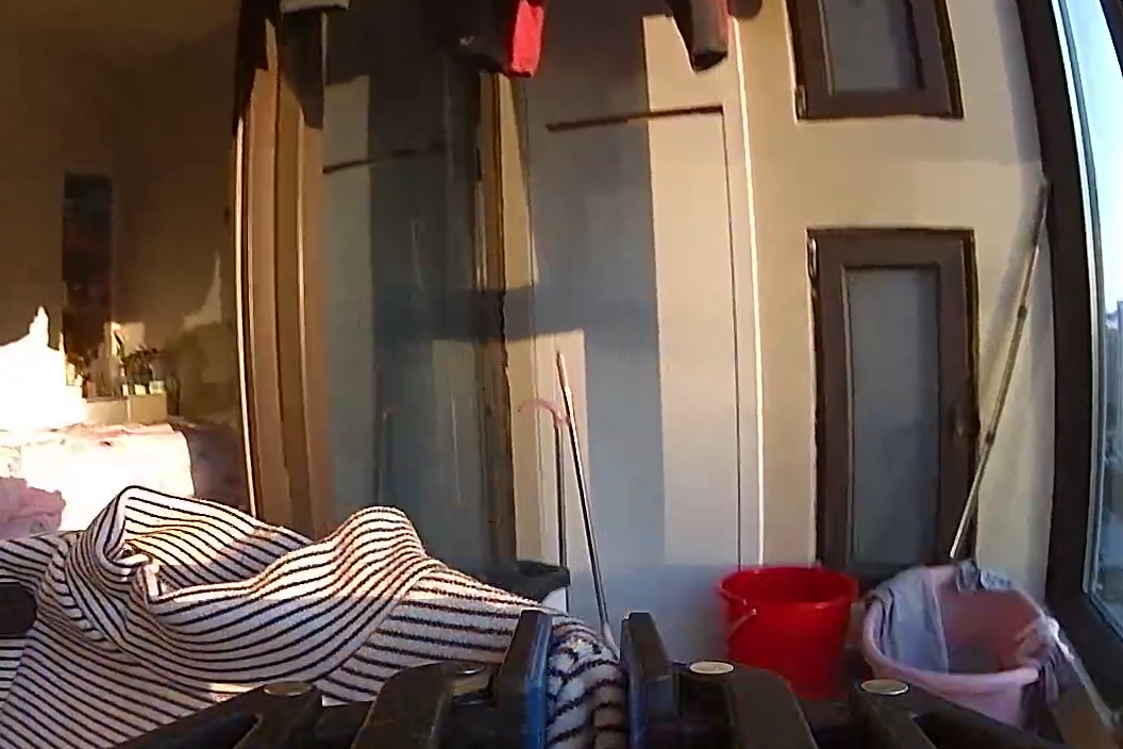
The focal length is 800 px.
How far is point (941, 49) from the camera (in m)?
1.705
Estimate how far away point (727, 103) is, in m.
1.890
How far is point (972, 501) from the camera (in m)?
1.856
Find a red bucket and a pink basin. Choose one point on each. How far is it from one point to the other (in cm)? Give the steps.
Red bucket: at (786, 628), depth ≈ 168.6 cm
Pink basin: at (956, 649), depth ≈ 164.7 cm
Gap in the image plane ≈ 41.1 cm
Depth gap = 168.6 - 164.7 = 3.9 cm
Distance = √(gap in the image plane² + depth gap²) = √(41.1² + 3.9²) = 41.3 cm
